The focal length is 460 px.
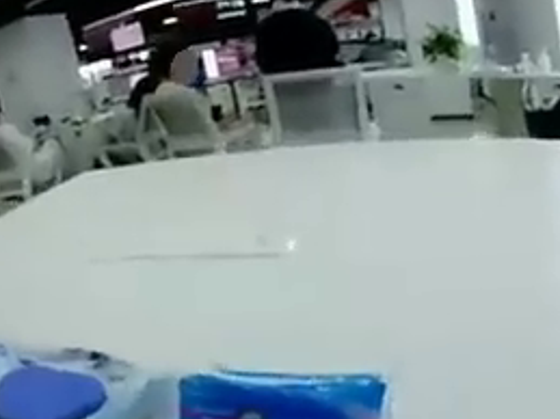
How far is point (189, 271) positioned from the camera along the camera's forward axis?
1.723 ft

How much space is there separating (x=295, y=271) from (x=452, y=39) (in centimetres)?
342.4

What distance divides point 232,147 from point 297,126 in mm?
692

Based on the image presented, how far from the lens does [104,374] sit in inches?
12.94

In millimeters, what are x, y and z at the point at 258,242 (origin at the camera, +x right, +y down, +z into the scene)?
(-27, 42, 576)

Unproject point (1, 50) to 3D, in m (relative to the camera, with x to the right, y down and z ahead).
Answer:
(-3.315, -2.152, 4.725)

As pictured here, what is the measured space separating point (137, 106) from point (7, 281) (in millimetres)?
2683

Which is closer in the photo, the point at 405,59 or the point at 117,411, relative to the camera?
the point at 117,411

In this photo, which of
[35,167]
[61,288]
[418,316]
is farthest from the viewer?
[35,167]

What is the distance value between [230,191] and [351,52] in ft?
17.129

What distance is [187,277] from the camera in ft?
1.660

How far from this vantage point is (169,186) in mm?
934

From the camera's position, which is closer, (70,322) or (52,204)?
(70,322)

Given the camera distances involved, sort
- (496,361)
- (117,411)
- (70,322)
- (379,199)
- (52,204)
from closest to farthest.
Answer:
1. (117,411)
2. (496,361)
3. (70,322)
4. (379,199)
5. (52,204)

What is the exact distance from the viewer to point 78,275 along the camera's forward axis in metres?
0.548

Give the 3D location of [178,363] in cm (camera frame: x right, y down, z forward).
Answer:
(-8.0, 12.7, 35.2)

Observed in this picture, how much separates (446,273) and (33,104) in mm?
5785

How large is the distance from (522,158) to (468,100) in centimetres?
461.4

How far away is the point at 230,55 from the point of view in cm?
346.2

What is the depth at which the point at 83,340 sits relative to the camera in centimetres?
39.6

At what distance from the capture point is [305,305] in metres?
0.422

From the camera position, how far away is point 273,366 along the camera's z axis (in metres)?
0.340

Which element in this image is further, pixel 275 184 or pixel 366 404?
pixel 275 184
